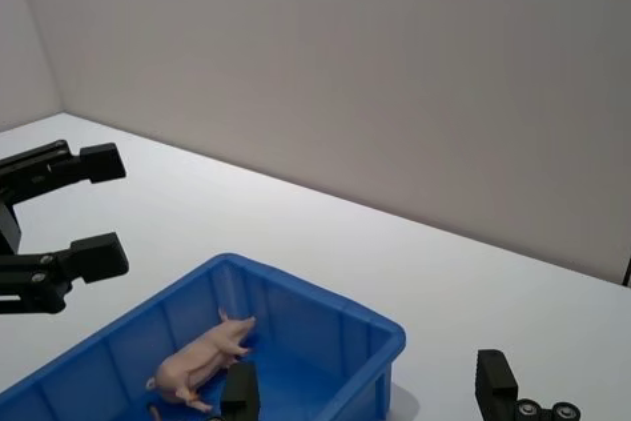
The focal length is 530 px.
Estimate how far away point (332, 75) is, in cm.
58.0
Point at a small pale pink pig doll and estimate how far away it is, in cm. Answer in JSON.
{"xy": [177, 377], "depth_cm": 37.9}
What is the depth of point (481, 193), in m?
0.539
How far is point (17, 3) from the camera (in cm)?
85.4
